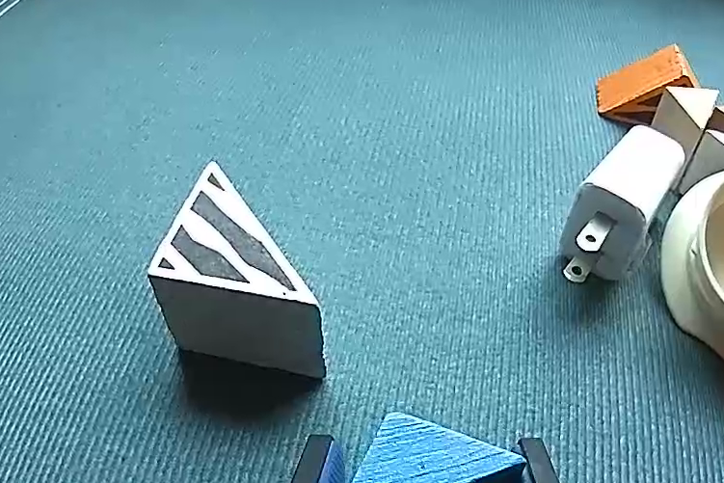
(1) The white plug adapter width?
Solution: ~0.9 inches.
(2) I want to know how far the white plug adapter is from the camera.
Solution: ~6.0 inches.
